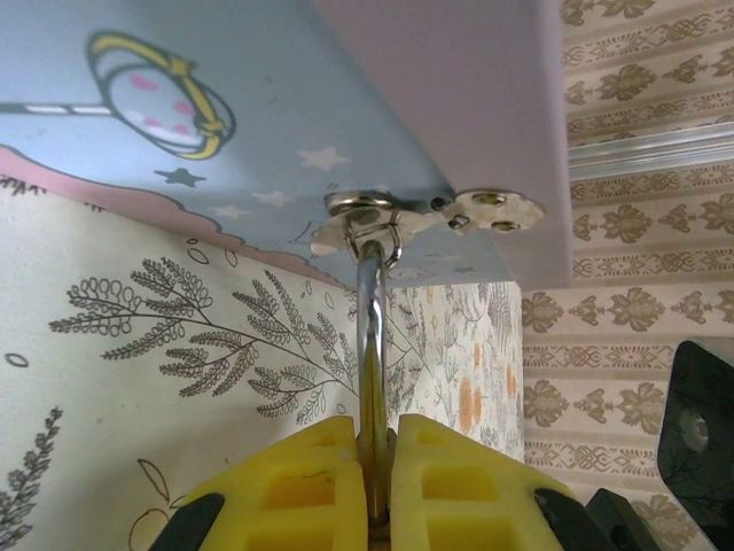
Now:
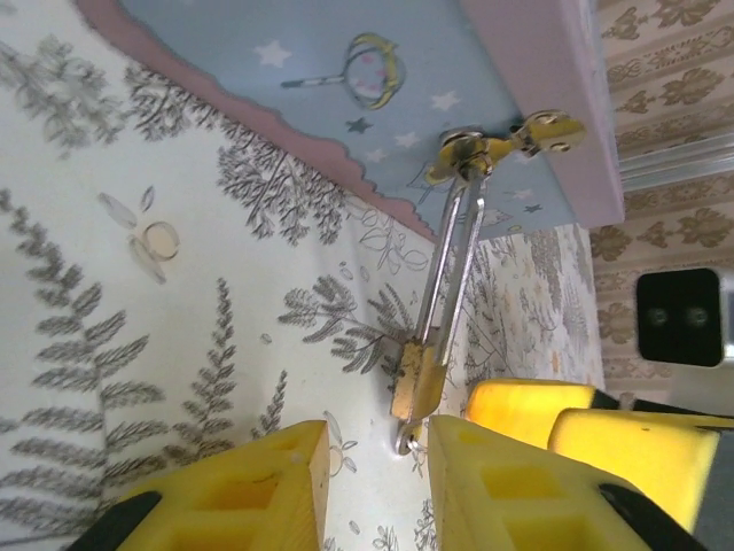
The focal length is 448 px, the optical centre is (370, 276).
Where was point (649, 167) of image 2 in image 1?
[581, 159]
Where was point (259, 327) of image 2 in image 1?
[3, 344]
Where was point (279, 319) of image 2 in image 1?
[51, 327]
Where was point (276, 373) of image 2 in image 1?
[38, 415]
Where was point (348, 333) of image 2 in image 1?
[193, 341]
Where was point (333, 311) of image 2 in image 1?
[167, 311]
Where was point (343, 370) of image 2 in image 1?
[181, 394]
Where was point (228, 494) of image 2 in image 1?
on the gripper
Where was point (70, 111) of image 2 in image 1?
out of view
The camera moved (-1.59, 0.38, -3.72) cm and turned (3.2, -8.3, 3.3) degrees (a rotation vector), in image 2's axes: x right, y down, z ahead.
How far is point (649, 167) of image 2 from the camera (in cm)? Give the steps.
Match in image 1: (581, 159)
Lens distortion: small
Corrected for the turn = (581, 159) rotated by (-3.2, 8.3, -3.3) degrees = (656, 162)
Parallax in x = 656 − 649 = 7 px, too small to triangulate
Estimated depth ≈ 73.4 cm
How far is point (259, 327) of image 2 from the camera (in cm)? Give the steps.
Match in image 1: (3, 344)
Lens distortion: small
Corrected for the turn = (3, 344) rotated by (-3.2, 8.3, -3.3) degrees = (102, 379)
Parallax in x = 102 − 259 = -157 px
Pixels from centre = 102 − 370 = -268 px
Depth = (focal length × move right − pixels from centre × move ahead) ÷ parallax = (448 × (-1.59) − (-268) × (-3.72)) ÷ (-157) = (-712.32 − 996.96) ÷ (-157) = -1709.28 ÷ (-157) = 10.9 cm
